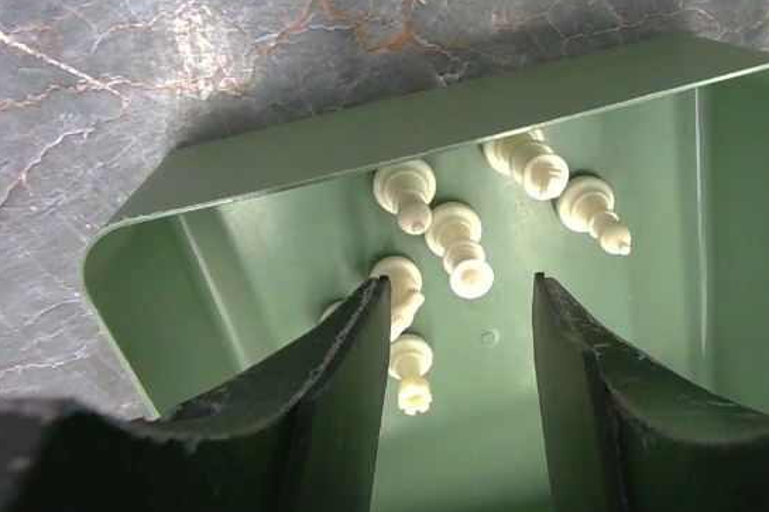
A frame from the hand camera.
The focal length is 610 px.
Q: Distance of the green tray at (764,241) from the lens? In mm, please. Just the number.
A: 195
Q: can u tell if the green tray at (764,241) is left or right of gripper
A: right
